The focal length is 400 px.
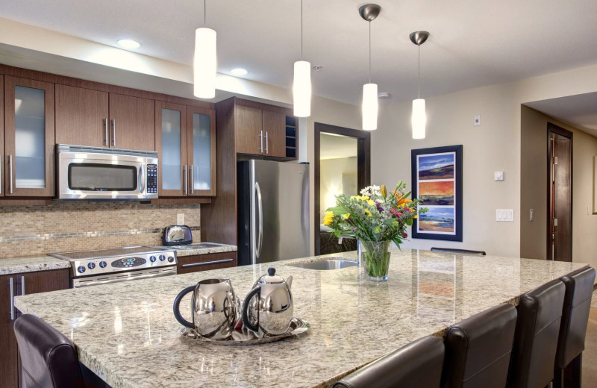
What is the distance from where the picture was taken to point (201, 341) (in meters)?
1.11

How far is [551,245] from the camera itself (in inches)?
179

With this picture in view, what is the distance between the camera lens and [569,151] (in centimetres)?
520

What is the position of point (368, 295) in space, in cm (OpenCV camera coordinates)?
(29, 42, 165)

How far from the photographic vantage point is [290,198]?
3.97 m

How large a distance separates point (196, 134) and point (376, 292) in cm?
265

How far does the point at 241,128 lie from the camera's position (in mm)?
3764

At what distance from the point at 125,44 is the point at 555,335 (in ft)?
9.89

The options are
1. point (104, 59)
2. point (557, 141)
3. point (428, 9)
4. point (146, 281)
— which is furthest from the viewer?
point (557, 141)

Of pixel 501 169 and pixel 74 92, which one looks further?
pixel 501 169

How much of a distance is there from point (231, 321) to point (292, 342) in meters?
0.18

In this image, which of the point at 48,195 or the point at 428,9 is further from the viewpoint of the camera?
the point at 48,195

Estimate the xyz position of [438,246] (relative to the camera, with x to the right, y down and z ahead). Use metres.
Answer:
(1.54, 0.58, 4.43)

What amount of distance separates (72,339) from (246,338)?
487 mm

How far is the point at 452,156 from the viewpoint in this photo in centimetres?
425

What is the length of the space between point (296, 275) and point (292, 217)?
1.88m

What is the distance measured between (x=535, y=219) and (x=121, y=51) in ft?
13.4

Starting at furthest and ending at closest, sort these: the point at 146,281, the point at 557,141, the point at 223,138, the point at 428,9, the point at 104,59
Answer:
the point at 557,141, the point at 223,138, the point at 104,59, the point at 428,9, the point at 146,281

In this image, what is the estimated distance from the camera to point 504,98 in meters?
3.89

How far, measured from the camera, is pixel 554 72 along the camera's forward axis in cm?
354

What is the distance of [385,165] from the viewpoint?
4.85 metres

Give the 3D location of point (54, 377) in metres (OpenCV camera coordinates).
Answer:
(-0.56, 0.42, 0.92)
